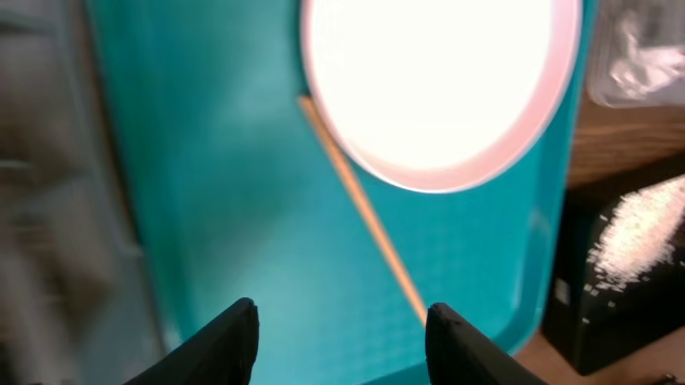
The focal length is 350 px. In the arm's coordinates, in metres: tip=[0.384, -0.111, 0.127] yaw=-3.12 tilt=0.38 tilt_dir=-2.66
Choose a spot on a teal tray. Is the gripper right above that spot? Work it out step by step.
Teal tray: at (253, 229)
Spot straight below the gripper: (270, 191)
Offset right in the picture ≈ -0.012 m
Offset up in the picture ≈ -0.024 m
Picture right, in the arm's axes = (cos(yaw), sin(yaw)) = (cos(-3.12), sin(-3.12)) = (-1.000, -0.022)
Picture up, in the arm's axes = (-sin(yaw), cos(yaw)) = (0.022, -1.000)
Move = offset right * picture right + offset up * picture up = -0.012 * (-1.000, -0.022) + (-0.024) * (0.022, -1.000) = (0.011, 0.024) m
Goal = tip + move = (0.384, -0.111) + (0.011, 0.024) = (0.395, -0.087) m
Length of the move = sqrt(0.011^2 + 0.024^2) = 0.026 m
Lined up (within 0.02 m)? 0.026 >= 0.02, so no
